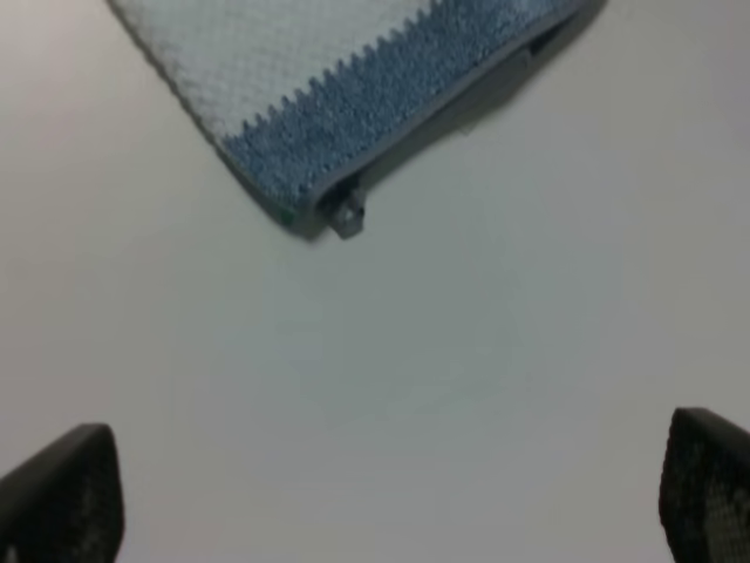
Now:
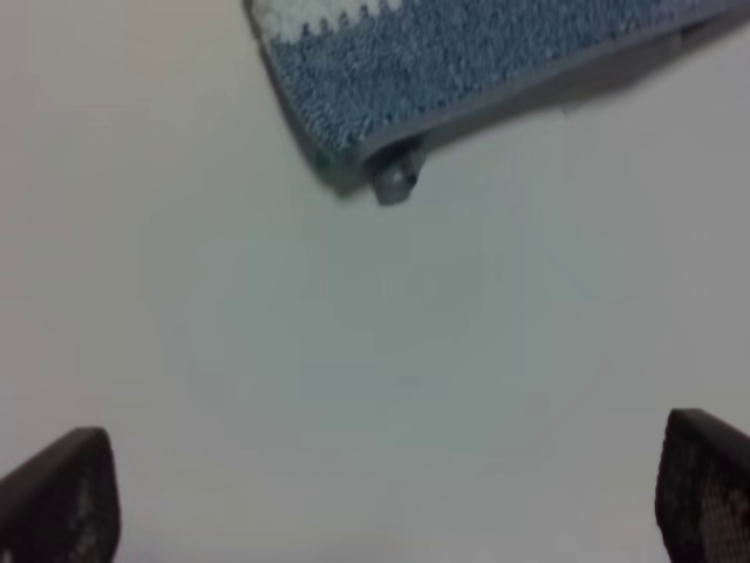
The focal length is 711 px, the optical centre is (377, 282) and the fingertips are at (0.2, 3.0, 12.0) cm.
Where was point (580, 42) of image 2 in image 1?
[453, 76]
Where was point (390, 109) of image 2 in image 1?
[326, 161]
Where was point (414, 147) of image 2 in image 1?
[354, 187]
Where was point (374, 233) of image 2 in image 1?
[343, 263]
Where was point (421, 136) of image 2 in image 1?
[356, 175]
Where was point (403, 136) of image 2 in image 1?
[342, 176]
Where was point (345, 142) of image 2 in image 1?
[298, 193]
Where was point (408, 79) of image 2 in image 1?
[333, 138]
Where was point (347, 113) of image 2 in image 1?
[293, 172]
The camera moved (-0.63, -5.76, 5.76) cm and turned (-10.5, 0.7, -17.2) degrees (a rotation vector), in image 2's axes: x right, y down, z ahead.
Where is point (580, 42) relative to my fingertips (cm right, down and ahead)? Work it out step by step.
Same point in image 1: (453, 76)
Lens distortion: small
Without the rotation = (453, 76) rotated by (10.5, -0.7, 17.2) degrees = (531, -39)
Parallax in y = -39 - 42 = -81 px
Pixels from centre = -39 - 282 = -321 px
Depth = (focal length · move down - pixels from centre · move ahead) / parallax = (711 · (-5.76) - (-321) · 5.76) / (-81) = (-4095.36 - (-1848.96)) / (-81) = -2246.4 / (-81) = 27.7 cm
Right of the camera = (x - centre x) · depth / focal length = (580 - 377) · 27.7 / 711 = 7.9 cm
Down from the camera = (y - centre y) · depth / focal length = (42 - 282) · 27.7 / 711 = -9.4 cm
From the fingertips = (right, down, depth) - fingertips = (7.9, -9.4, 27.7) - (0.2, 3.0, 12.0) = (7.7, -12.4, 15.7) cm
Would closing now pinch that exact spot? no
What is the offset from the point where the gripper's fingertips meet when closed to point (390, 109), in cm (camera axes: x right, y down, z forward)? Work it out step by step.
Same point in image 1: (326, 161)
Lens distortion: small
Without the rotation = (326, 161) rotated by (10.5, -0.7, 17.2) degrees = (375, 11)
Parallax in y = 11 - 109 = -98 px
Pixels from centre = 11 - 282 = -271 px
Depth = (focal length · move down - pixels from centre · move ahead) / parallax = (711 · (-5.76) - (-271) · 5.76) / (-98) = (-4095.36 - (-1560.96)) / (-98) = -2534.4 / (-98) = 25.9 cm
Right of the camera = (x - centre x) · depth / focal length = (390 - 377) · 25.9 / 711 = 0.5 cm
Down from the camera = (y - centre y) · depth / focal length = (109 - 282) · 25.9 / 711 = -6.3 cm
From the fingertips = (right, down, depth) - fingertips = (0.5, -6.3, 25.9) - (0.2, 3.0, 12.0) = (0.3, -9.3, 13.9) cm
Would closing now pinch that exact spot? no
